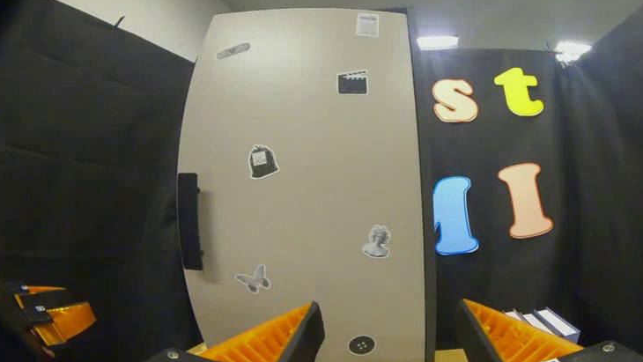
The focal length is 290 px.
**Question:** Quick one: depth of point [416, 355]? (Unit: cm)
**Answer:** 33.9cm

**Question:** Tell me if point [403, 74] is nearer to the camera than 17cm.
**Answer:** no

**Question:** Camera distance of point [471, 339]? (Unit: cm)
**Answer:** 10.2cm

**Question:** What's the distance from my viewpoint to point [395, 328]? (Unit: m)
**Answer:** 0.349m

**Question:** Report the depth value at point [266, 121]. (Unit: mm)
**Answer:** 387mm

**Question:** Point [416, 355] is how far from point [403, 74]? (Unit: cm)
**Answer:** 49.7cm

